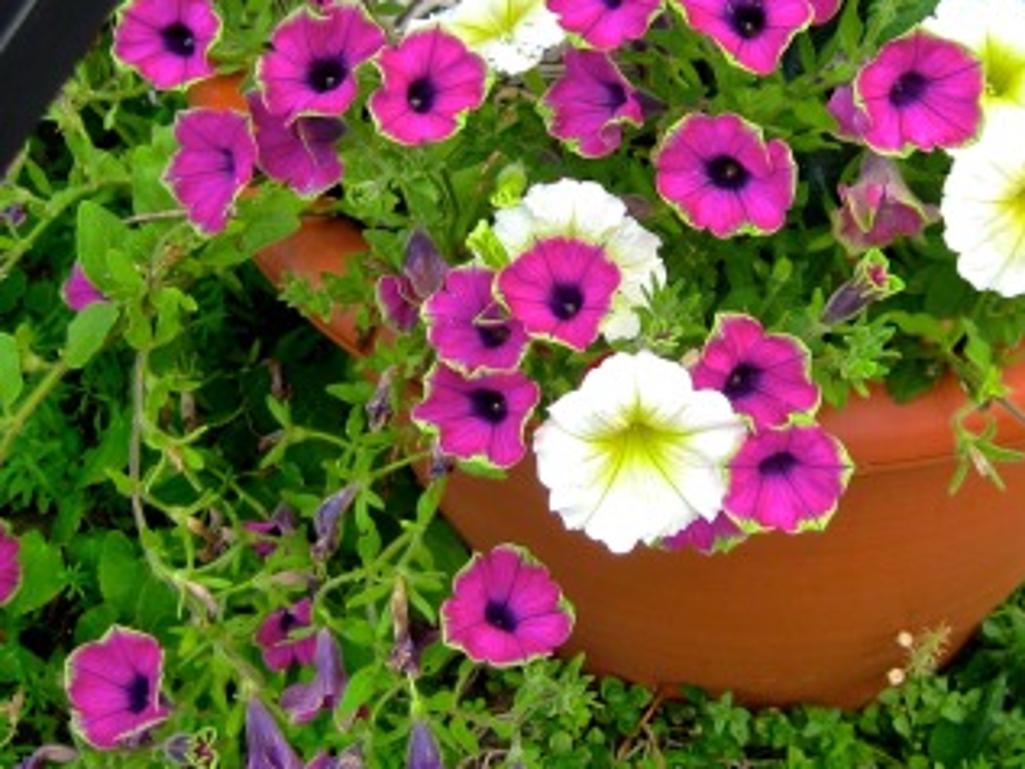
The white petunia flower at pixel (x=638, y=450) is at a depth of 1080 mm.
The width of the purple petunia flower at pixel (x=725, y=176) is 53 mm.
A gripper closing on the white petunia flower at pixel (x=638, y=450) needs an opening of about 73 mm.
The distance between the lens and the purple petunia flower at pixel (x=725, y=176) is 1102 mm.
